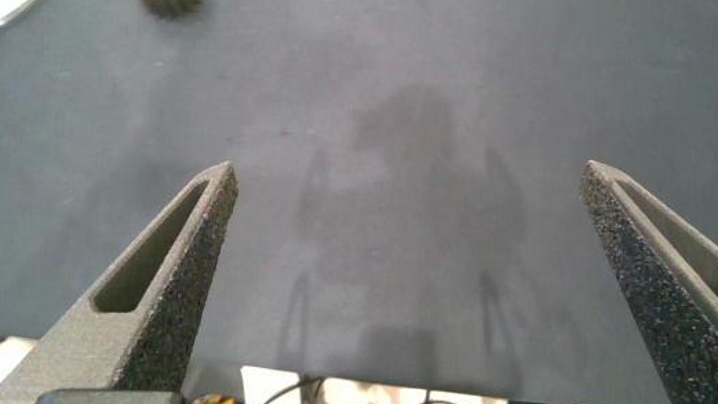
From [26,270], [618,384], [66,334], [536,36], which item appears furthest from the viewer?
[536,36]

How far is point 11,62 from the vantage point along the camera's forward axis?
29.7 cm

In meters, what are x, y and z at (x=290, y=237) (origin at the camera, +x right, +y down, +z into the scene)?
(-0.040, 0.021, 0.262)

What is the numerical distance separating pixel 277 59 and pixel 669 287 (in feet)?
0.85

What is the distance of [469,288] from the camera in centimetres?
25.2

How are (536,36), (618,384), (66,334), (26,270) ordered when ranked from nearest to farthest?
(66,334) → (618,384) → (26,270) → (536,36)

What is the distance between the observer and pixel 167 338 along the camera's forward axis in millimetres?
83

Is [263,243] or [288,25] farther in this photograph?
[288,25]

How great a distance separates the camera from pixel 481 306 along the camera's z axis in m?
0.25

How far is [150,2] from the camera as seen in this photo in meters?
0.29

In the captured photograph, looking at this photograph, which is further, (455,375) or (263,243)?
(263,243)

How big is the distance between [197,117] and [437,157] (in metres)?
0.15

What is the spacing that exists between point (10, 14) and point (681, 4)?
450mm

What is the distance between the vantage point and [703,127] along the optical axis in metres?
0.27

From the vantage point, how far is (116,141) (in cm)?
28.0

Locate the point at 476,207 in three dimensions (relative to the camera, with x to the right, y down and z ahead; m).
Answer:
(0.069, 0.003, 0.263)

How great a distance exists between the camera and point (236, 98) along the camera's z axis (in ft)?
0.94

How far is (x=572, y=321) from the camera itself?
246mm

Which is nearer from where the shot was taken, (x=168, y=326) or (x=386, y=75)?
(x=168, y=326)

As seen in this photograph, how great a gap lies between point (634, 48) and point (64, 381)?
1.107 feet

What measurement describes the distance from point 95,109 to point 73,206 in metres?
0.06

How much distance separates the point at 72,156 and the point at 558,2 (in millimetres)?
331

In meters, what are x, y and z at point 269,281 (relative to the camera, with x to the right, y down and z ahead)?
(-0.051, 0.046, 0.256)
